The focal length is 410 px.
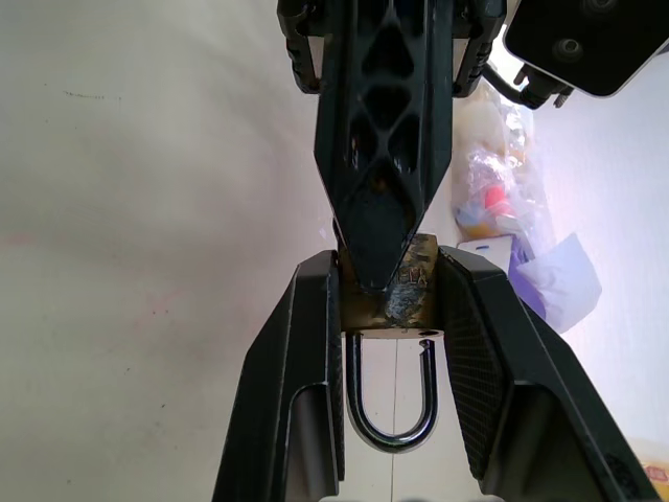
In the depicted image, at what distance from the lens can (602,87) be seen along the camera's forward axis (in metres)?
0.14

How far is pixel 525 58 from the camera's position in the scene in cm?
13.6

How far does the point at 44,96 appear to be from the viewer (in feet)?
0.45

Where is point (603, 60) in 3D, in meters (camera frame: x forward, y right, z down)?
(0.128, 0.086, -0.060)

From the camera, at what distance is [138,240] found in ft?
0.52

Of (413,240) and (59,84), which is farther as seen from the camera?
(59,84)

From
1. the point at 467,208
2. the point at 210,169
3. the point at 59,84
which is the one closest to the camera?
the point at 59,84

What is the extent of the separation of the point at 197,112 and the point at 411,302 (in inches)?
6.19

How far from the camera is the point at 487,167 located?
52.1 centimetres

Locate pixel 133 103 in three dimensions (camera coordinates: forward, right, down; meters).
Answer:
(0.167, -0.080, -0.060)

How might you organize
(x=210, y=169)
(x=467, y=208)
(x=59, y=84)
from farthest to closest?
(x=467, y=208)
(x=210, y=169)
(x=59, y=84)

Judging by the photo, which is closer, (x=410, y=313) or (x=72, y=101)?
(x=410, y=313)

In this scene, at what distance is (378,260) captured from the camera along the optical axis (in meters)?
0.09

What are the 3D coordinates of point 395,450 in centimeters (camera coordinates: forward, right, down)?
(8.9, 1.4, 4.3)

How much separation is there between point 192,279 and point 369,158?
11.6cm

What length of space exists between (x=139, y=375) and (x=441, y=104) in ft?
0.43

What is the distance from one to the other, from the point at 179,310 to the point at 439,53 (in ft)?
0.43

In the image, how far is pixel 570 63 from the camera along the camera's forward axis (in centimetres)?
13.4

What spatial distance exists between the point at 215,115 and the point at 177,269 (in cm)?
8.5

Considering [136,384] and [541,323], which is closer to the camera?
[541,323]

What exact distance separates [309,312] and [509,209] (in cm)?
49.2

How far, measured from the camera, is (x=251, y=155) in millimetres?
222

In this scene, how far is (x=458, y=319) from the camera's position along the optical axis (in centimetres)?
7.7
